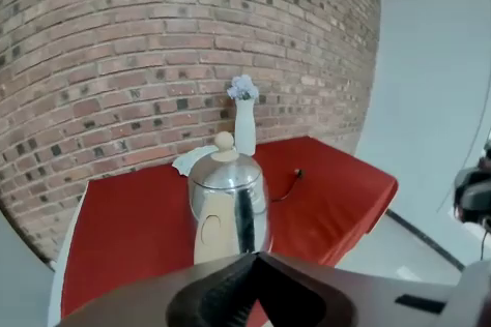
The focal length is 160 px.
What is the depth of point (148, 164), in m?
0.583
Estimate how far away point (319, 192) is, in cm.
48.7
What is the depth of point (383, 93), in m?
1.140
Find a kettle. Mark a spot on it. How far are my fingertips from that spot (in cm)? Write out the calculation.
Where the fingertips would meet: pixel (263, 246), depth ≈ 11.0 cm
Kettle: pixel (226, 203), depth ≈ 16.7 cm
Forward = object depth - fingertip depth = 16.7 - 11.0 = 5.7 cm
Right of the fingertips ≈ -3.6 cm
Down from the fingertips ≈ -2.2 cm
Distance = √(forward² + right² + down²) = √(5.7² + (-3.6)² + (-2.2)²) = 7.1 cm
